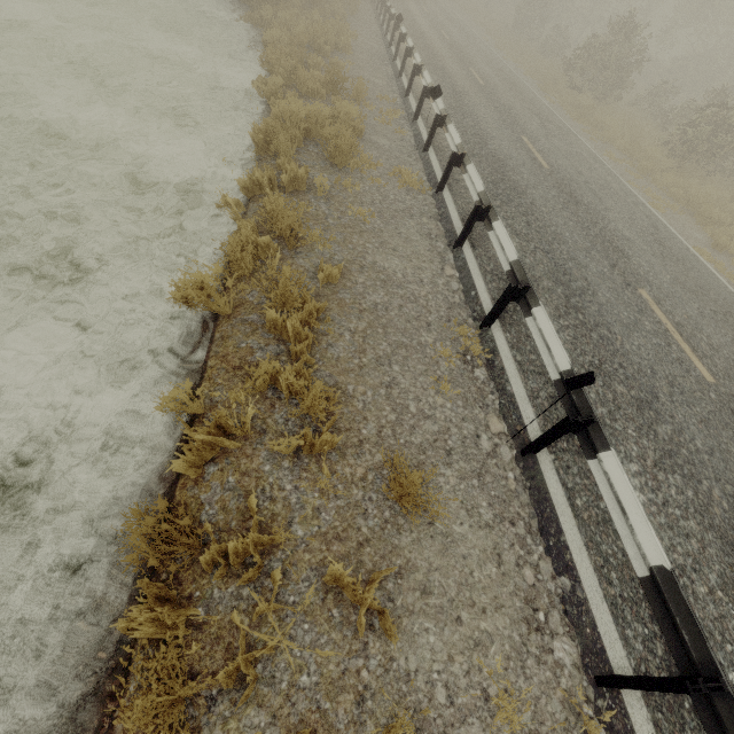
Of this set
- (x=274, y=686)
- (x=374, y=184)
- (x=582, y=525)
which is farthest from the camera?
(x=374, y=184)

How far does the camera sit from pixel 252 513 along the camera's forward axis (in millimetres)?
3094

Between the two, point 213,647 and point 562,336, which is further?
point 562,336

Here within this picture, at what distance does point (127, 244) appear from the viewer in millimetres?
5383

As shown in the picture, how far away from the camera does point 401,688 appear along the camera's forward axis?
2709 millimetres

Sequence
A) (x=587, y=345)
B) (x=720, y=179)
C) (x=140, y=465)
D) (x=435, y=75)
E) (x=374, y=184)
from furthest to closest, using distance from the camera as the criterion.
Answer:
(x=720, y=179)
(x=435, y=75)
(x=374, y=184)
(x=587, y=345)
(x=140, y=465)

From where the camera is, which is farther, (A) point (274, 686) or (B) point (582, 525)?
(B) point (582, 525)

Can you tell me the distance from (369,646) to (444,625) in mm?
654

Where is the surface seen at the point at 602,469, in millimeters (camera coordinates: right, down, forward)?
(2297, 1000, 3576)

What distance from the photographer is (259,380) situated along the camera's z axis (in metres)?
3.55

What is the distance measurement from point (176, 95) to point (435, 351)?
9019mm

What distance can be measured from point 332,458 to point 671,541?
3.67 meters

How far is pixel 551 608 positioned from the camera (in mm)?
3316

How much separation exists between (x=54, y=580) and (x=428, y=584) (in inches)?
120

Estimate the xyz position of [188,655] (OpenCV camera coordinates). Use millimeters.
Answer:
(-1241, 2008, 2555)

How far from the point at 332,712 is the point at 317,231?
554 centimetres

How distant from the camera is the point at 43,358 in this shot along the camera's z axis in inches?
159

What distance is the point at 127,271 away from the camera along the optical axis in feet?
16.6

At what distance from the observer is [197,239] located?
577 centimetres

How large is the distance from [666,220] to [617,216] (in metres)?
3.25

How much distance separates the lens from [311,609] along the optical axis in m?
2.86

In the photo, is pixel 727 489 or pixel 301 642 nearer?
pixel 301 642

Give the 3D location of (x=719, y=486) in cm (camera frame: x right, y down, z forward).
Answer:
(429, 146, 446)
